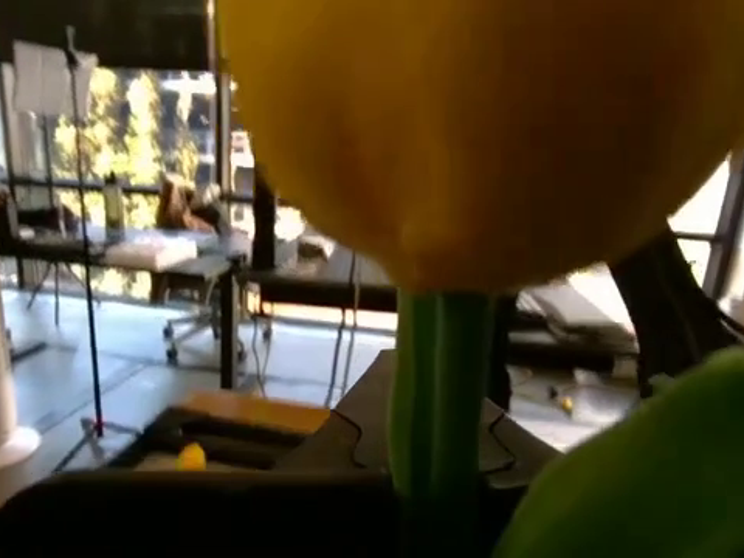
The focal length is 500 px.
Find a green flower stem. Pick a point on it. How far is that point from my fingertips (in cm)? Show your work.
Where the fingertips would meet: pixel (405, 372), depth ≈ 11.0 cm
Green flower stem: pixel (433, 354), depth ≈ 6.2 cm
Ahead = object depth - fingertip depth = 6.2 - 11.0 = -4.8 cm
Right of the fingertips ≈ -0.1 cm
Down from the fingertips ≈ -1.0 cm
Total distance = √(ahead² + right² + down²) = √((-4.8)² + (-0.1)² + (-1.0)²) = 4.9 cm
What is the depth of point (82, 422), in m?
2.154
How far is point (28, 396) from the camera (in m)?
2.333
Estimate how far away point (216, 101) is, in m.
2.715
